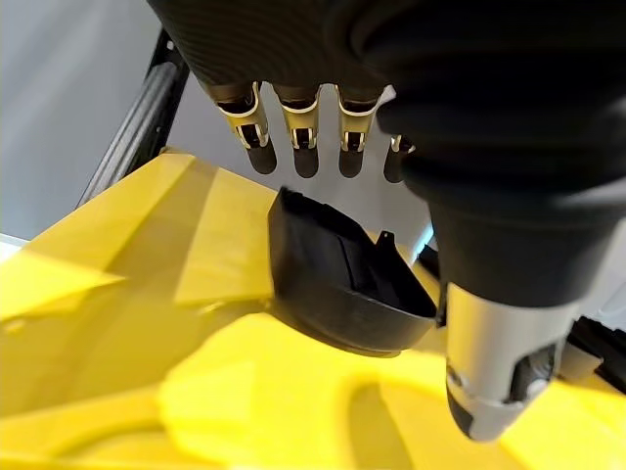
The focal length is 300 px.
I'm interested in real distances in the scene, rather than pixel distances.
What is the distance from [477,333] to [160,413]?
0.12 metres

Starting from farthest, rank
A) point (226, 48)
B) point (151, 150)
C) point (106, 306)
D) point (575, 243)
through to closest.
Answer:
point (151, 150) > point (106, 306) > point (226, 48) > point (575, 243)

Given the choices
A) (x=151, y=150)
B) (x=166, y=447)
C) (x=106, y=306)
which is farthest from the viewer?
(x=151, y=150)

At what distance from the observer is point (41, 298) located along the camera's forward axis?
0.14 m

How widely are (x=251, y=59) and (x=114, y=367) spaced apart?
12.7 cm

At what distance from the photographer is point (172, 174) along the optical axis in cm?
42.2

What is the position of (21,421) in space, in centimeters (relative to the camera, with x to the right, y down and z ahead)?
(-9.4, 5.3, 9.5)

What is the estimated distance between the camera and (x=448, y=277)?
7.0 centimetres

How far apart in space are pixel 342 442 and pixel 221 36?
0.16 meters

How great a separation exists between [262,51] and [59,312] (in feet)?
0.46

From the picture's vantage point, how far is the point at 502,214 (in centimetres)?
5.3

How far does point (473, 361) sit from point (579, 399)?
40.1cm

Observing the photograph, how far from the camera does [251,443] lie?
126 millimetres

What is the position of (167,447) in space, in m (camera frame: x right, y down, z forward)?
(-0.054, 0.069, 0.109)

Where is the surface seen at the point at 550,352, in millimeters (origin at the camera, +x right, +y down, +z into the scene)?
(50, 22, 67)

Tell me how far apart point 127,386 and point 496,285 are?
135 mm

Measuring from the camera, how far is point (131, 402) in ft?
0.39

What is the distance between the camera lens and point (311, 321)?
0.20 meters

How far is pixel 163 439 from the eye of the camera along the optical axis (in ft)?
0.36

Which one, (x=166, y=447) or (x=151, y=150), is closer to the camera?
(x=166, y=447)

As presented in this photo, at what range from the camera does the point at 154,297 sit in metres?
0.17

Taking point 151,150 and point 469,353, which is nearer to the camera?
point 469,353

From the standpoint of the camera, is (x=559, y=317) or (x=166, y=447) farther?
(x=166, y=447)
